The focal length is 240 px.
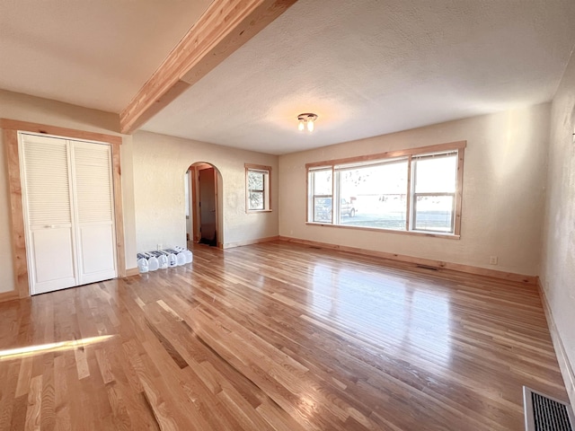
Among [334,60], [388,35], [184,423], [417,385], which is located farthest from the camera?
[334,60]

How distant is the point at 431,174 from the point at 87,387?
17.2 ft

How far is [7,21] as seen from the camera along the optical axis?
1.76 m

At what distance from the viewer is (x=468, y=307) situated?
2680mm

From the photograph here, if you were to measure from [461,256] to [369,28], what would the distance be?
3851 mm

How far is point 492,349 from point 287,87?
3.21 meters

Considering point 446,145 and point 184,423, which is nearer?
point 184,423

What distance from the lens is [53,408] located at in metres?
1.42

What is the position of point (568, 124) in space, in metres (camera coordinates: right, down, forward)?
(2.56, -0.83, 2.14)

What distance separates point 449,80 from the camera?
8.49 feet

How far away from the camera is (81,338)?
213cm

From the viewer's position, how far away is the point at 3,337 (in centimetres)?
216

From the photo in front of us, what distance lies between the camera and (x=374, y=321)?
2.41 meters

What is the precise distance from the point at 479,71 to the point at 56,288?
5.77 meters

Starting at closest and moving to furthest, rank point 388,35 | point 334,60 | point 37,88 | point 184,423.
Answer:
point 184,423 < point 388,35 < point 334,60 < point 37,88

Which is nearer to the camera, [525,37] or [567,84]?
[525,37]

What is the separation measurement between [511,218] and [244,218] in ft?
17.4

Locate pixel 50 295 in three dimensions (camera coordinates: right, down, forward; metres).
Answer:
(-3.11, 1.06, 3.09)

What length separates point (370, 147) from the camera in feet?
16.6

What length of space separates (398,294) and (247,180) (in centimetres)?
454

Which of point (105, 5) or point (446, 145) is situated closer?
point (105, 5)

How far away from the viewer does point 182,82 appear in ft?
6.98

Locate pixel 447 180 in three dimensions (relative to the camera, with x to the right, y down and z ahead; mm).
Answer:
(2833, -627, 4160)
